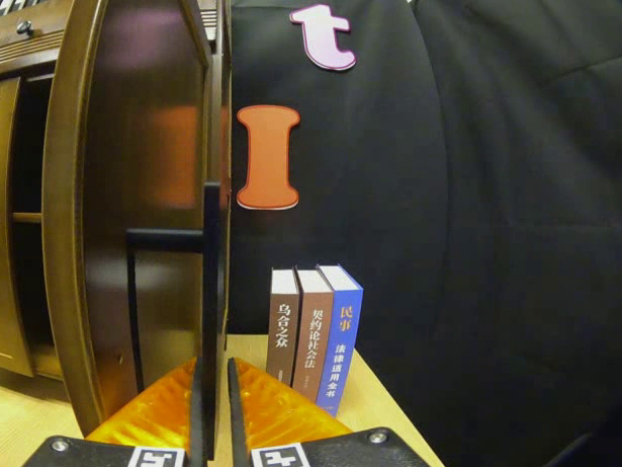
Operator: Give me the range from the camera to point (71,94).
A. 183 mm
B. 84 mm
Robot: B
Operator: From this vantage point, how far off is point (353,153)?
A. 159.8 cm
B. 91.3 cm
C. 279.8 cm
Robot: B
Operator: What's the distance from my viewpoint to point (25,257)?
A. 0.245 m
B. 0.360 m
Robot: B
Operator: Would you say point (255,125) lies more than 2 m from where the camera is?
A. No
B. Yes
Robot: A
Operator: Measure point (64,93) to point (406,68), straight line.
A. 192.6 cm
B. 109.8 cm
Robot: B
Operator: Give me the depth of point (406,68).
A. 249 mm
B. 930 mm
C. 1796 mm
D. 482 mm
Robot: B
